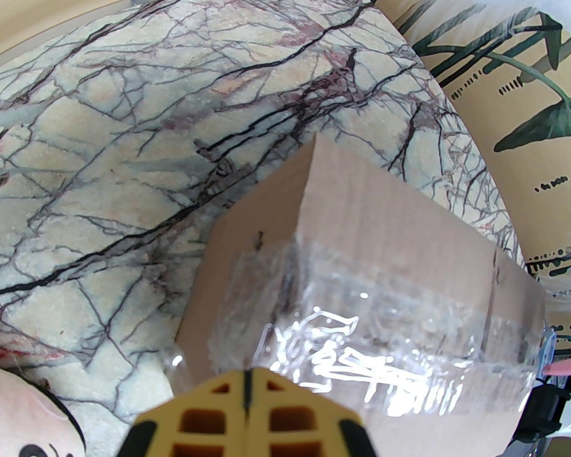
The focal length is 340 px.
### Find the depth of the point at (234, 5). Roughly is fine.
Roughly 33 centimeters from the viewpoint.

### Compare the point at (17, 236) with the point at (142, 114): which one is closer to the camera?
The point at (17, 236), it seems.

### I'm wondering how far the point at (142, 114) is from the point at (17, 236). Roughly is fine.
About 15 centimeters, straight-line.

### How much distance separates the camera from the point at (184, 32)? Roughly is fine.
Depth: 29 centimeters.

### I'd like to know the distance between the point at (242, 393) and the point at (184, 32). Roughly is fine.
~34 centimeters

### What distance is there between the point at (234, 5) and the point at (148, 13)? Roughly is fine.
Roughly 11 centimeters in a straight line.

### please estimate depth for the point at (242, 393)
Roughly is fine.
The point at (242, 393) sits about 7 centimeters away.

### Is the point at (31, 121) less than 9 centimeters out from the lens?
No

